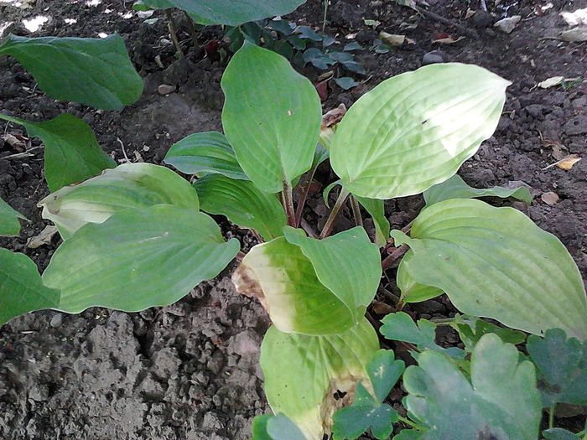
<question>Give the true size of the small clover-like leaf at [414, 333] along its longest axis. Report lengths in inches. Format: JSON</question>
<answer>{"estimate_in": 2.4}</answer>
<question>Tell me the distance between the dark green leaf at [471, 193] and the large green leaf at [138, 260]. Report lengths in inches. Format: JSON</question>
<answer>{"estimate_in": 11.8}</answer>
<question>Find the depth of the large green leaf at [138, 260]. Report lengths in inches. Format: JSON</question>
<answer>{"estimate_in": 21.8}</answer>
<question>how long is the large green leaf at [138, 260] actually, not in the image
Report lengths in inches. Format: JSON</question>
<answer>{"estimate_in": 5.8}</answer>
